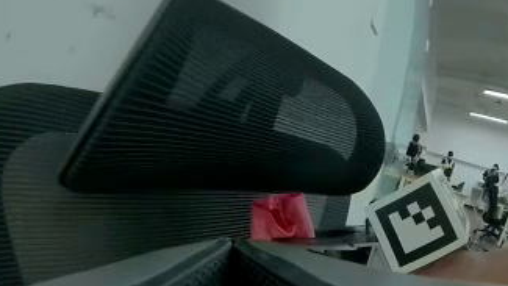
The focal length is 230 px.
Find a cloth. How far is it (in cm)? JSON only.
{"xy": [277, 219], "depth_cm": 25.2}
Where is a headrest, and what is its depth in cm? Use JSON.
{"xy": [228, 117], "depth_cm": 19.6}
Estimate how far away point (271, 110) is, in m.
0.231
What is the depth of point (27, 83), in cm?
14.9
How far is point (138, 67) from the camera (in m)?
0.110
